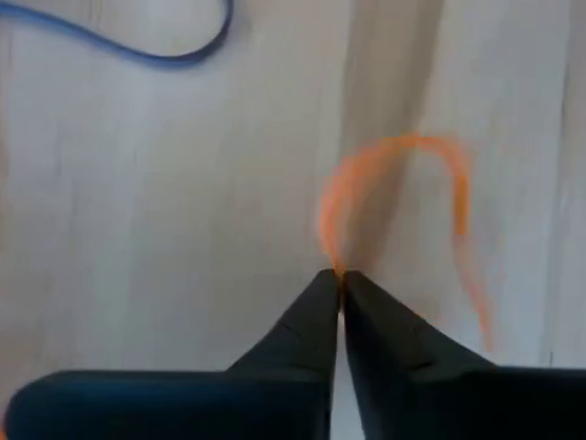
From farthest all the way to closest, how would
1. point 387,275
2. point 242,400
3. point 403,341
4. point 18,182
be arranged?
point 387,275
point 18,182
point 403,341
point 242,400

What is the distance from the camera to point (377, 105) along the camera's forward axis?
11.1 centimetres

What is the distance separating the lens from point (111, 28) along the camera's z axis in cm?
9.1

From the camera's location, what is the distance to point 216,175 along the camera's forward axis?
9.8 centimetres

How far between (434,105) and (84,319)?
0.108 meters

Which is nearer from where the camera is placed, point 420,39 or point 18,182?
point 18,182

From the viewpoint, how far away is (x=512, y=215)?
0.124 metres

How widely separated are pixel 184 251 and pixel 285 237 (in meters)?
0.025

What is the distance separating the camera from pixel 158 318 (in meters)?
0.094

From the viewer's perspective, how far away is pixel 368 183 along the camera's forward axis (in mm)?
110

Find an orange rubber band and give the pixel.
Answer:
(459,210)

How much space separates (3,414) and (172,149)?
6.8cm

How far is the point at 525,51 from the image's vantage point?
0.408 feet

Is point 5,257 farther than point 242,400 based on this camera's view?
Yes

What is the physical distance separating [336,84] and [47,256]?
0.081m

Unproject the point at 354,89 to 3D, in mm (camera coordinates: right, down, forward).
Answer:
(17, -36, 108)

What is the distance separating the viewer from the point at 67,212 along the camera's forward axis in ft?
0.291

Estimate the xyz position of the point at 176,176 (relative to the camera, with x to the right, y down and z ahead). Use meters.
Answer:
(-0.028, -0.010, 0.095)
